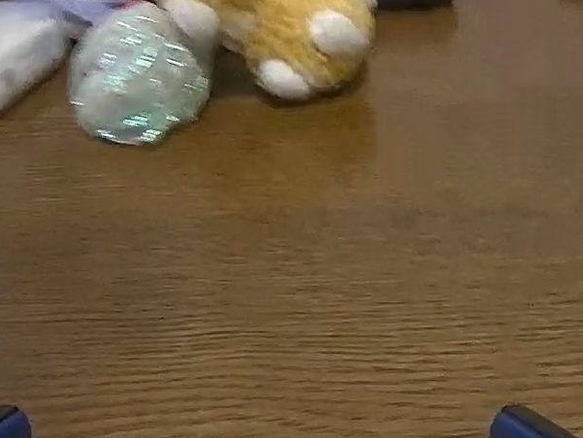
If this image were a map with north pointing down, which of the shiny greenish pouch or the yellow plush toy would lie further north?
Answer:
The shiny greenish pouch.
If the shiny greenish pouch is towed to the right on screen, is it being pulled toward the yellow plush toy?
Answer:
Yes.
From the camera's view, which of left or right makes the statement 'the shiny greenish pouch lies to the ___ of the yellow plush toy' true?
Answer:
Left.
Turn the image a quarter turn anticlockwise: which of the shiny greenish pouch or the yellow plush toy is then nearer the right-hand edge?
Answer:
The shiny greenish pouch.
